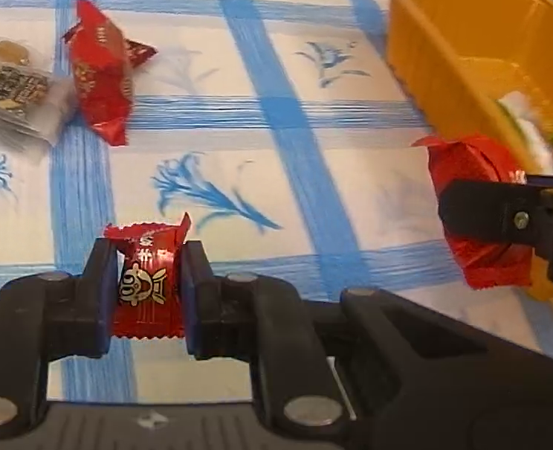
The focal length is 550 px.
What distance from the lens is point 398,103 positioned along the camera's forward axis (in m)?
0.38

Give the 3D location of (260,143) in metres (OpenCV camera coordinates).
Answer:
(-0.009, -0.045, 0.310)

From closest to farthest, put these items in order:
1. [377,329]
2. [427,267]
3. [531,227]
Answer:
[377,329] → [531,227] → [427,267]

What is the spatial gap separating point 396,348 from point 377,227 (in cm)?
21.8

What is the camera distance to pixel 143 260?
0.14 metres

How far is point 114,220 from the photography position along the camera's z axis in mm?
250

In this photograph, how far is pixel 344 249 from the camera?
28.3cm

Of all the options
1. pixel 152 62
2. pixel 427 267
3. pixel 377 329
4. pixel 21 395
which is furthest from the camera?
pixel 152 62

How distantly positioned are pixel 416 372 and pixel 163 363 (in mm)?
159

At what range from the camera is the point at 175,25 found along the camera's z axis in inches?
13.84

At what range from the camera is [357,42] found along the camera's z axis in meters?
0.41

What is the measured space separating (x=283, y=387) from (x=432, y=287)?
0.23 meters

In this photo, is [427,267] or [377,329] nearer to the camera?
[377,329]

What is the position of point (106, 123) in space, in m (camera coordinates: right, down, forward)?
(-0.087, -0.051, 0.273)

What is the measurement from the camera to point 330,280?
0.27 metres

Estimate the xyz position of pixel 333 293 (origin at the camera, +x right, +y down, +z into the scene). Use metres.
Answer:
(0.028, 0.033, 0.264)

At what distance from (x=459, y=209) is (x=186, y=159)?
154 millimetres

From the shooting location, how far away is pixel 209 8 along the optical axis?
376 mm

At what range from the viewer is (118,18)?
0.34 metres

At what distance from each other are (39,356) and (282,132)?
0.852 ft

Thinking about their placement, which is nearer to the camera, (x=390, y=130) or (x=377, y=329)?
(x=377, y=329)

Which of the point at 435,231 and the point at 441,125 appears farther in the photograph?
the point at 441,125
